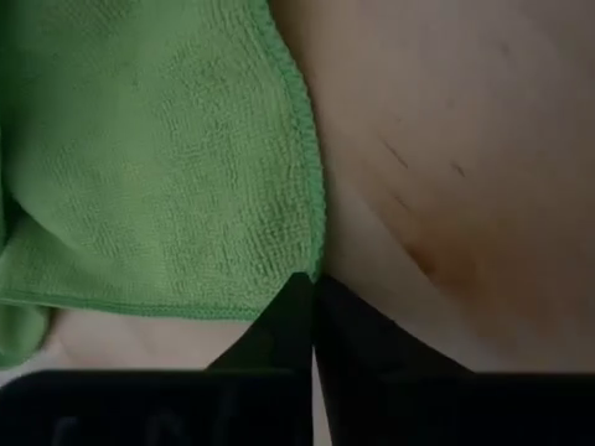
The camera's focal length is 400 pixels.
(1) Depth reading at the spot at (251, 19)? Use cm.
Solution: ~9.6 cm
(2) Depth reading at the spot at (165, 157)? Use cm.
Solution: ~12.3 cm
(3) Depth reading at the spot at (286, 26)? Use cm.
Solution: ~9.6 cm
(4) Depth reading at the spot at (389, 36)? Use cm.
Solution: ~8.6 cm
